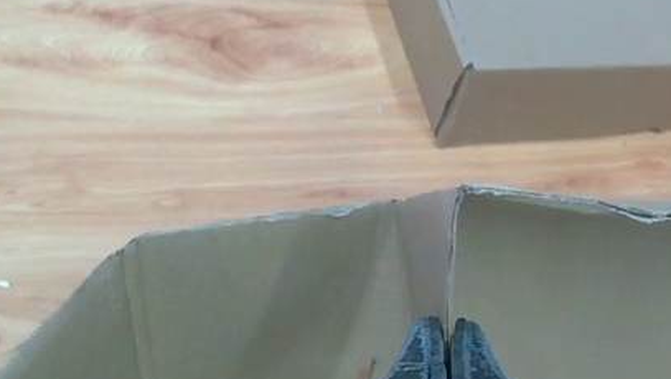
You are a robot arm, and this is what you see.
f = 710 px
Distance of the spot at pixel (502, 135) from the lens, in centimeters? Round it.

approx. 43 cm

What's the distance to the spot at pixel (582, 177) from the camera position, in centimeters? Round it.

approx. 43 cm

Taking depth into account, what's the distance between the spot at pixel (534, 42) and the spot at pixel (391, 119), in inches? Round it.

approx. 4 in

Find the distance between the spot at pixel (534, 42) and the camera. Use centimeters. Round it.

approx. 40 cm

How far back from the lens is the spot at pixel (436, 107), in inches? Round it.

approx. 16 in

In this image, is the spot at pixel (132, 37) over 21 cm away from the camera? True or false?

true

